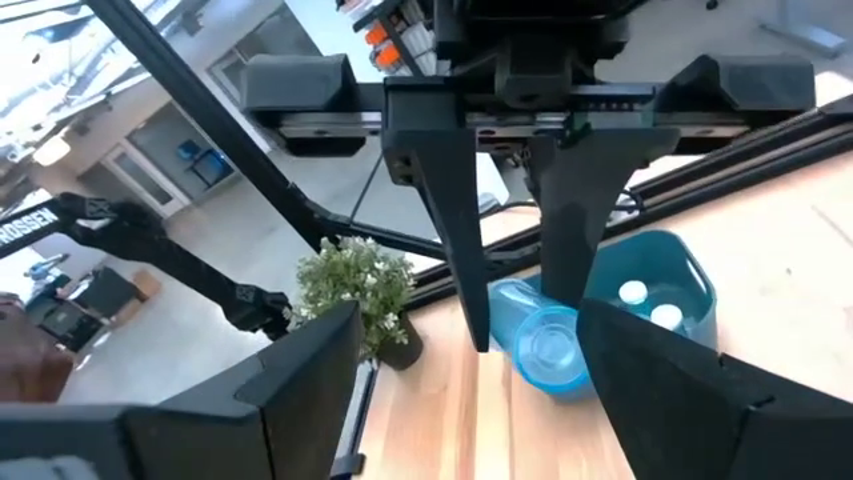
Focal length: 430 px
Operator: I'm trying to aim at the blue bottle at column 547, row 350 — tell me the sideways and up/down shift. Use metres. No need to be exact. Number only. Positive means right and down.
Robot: (+0.02, +0.01)
